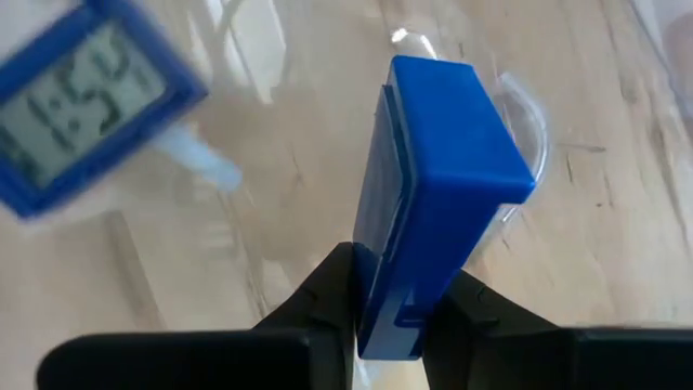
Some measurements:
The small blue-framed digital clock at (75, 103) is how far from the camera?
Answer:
About 12.7 cm
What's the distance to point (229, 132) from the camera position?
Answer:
About 12.6 cm
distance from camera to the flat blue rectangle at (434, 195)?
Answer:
About 4.7 cm
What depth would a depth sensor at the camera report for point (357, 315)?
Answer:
About 8.1 cm
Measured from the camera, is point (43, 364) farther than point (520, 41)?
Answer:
No
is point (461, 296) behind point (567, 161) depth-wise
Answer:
No
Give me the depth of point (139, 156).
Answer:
About 12.8 cm
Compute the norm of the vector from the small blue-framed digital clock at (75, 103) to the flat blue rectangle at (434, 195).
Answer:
About 14.3 cm
